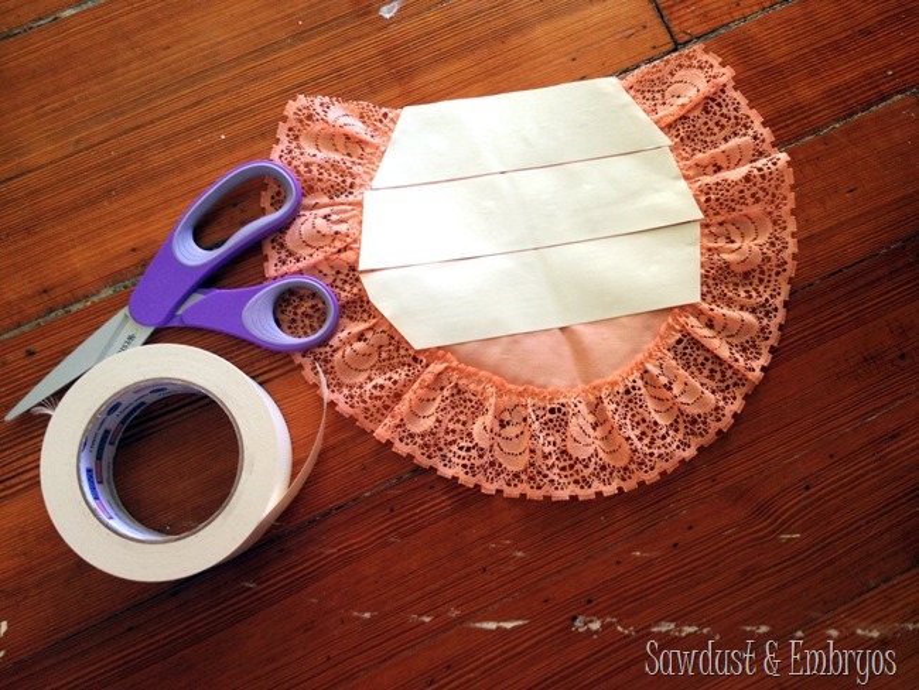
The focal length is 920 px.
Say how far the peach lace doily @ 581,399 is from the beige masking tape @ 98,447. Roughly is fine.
About 27cm
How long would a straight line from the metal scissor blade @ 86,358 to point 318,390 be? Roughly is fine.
About 13cm
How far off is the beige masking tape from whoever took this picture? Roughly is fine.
About 50cm
